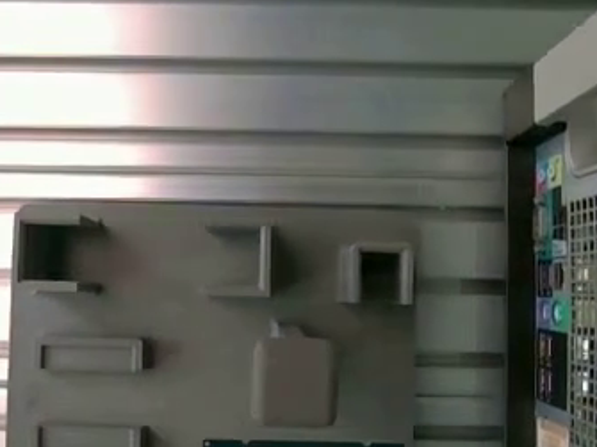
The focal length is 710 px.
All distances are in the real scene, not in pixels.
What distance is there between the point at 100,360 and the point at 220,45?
0.18m

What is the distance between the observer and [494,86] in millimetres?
401

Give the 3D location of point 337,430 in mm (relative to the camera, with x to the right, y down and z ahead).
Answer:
(21, 110, 374)

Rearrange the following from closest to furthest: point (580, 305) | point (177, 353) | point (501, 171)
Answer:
1. point (580, 305)
2. point (177, 353)
3. point (501, 171)

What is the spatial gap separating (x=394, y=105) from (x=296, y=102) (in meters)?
0.05

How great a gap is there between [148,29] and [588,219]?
0.25 metres

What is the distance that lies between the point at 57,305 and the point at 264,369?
0.18 m

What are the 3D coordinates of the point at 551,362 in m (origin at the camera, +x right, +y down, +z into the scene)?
(0.124, 0.069, 0.352)

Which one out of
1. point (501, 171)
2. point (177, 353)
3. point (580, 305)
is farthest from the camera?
point (501, 171)

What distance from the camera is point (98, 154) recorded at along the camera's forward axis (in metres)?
0.39

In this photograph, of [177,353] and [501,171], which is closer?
[177,353]

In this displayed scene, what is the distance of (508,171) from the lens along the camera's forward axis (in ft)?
1.25

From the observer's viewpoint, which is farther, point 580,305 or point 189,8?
point 189,8

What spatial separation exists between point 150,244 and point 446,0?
212 millimetres

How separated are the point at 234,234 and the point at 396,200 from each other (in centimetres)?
9.2

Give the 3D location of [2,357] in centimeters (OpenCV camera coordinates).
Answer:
(-16.3, 7.3, 37.6)

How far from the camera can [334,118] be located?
0.40 m

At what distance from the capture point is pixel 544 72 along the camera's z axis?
1.092ft

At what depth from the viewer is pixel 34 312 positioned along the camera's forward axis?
37.2 centimetres

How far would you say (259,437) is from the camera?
1.203 feet

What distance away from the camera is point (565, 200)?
34.3 cm

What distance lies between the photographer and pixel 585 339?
0.32m

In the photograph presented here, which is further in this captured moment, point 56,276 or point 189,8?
point 189,8
